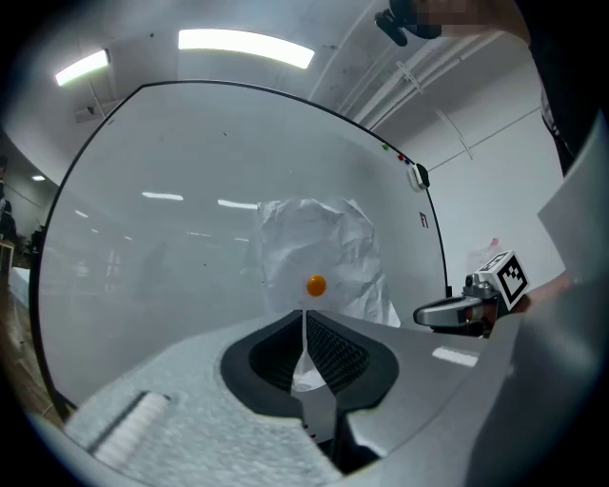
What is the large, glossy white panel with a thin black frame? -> A whiteboard
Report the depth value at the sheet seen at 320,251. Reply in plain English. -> From the lens, the sheet seen at 320,251 is about 23.8 cm away.
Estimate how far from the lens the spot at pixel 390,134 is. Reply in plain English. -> As far as I can tell, the spot at pixel 390,134 is 147.2 cm from the camera.
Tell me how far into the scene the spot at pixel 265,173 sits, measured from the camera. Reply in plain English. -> In this image, the depth of the spot at pixel 265,173 is roughly 24.1 cm.
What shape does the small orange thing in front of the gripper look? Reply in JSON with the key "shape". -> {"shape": "round"}
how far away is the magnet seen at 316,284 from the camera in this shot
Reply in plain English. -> The z-distance from the camera to the magnet seen at 316,284 is 21.8 cm.
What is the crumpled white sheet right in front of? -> The crumpled white sheet is in front of the whiteboard.
